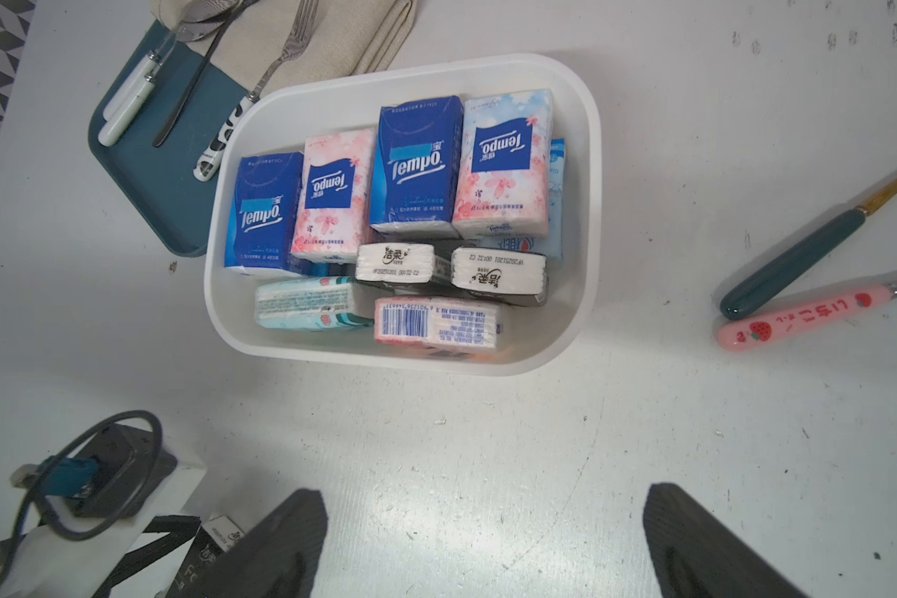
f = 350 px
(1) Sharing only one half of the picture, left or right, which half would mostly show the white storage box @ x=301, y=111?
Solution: left
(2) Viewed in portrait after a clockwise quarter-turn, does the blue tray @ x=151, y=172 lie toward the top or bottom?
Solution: top
